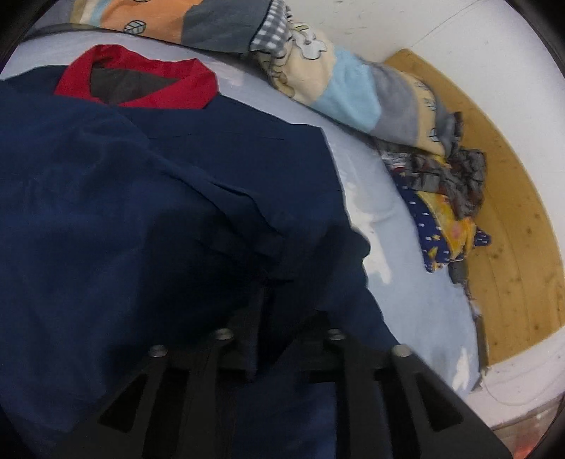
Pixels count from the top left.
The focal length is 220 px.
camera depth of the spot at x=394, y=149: 437 mm
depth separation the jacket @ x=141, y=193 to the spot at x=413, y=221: 335 mm
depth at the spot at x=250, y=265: 132 mm
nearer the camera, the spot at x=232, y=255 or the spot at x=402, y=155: the spot at x=232, y=255
